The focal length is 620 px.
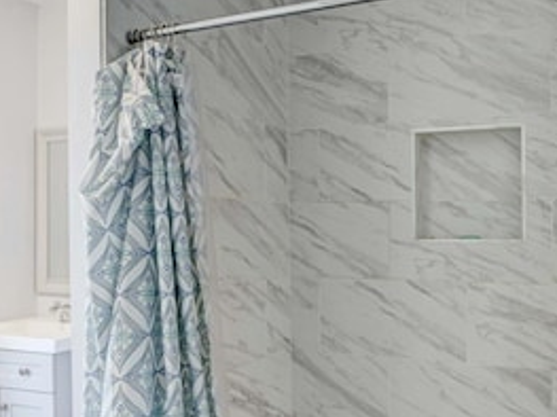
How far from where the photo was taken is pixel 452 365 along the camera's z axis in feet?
7.60

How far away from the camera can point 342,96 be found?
8.56 ft

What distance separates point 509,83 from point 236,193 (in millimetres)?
1109

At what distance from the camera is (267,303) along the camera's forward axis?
8.38ft

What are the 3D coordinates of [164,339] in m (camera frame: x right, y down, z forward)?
(-0.31, 0.37, 1.78)

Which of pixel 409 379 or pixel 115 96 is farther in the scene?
pixel 409 379

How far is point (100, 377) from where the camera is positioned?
1.79 m

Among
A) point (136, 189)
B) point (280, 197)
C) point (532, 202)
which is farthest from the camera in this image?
point (280, 197)

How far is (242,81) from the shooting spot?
2.49 meters

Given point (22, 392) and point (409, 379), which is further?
point (22, 392)

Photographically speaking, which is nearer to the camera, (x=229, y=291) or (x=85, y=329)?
(x=85, y=329)

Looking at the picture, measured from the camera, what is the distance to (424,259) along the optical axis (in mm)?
2396

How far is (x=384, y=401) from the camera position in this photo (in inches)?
96.8

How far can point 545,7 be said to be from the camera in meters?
2.19

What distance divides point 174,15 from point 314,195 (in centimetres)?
90

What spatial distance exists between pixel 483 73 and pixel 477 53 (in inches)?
3.1

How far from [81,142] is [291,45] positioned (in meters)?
1.14

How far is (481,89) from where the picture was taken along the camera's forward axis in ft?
7.57

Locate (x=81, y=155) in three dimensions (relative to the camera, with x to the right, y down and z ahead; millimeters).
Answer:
(-558, -148, 1937)

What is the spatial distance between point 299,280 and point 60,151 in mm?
1762

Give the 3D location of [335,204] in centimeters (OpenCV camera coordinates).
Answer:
(25, -1, 261)

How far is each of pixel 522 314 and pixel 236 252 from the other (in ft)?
3.60

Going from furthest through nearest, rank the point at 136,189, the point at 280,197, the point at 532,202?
the point at 280,197
the point at 532,202
the point at 136,189
